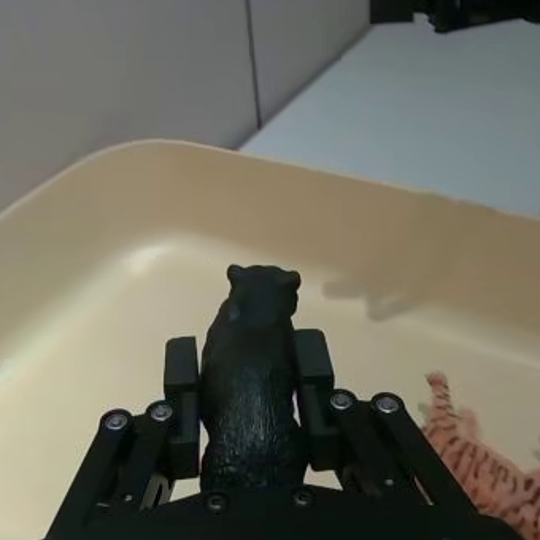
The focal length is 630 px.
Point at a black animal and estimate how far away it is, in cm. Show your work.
Location: (248, 361)
Endpoints: (200, 378), (294, 378)
Apparent size = 294 − 200 = 94 px
Real size ≈ 2.4 cm
Depth = focal length × real size ÷ apparent size = 630 × 2.4 ÷ 94 = 16.1 cm
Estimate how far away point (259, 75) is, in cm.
54.7
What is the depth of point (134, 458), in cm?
14.2
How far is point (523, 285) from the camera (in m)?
0.314
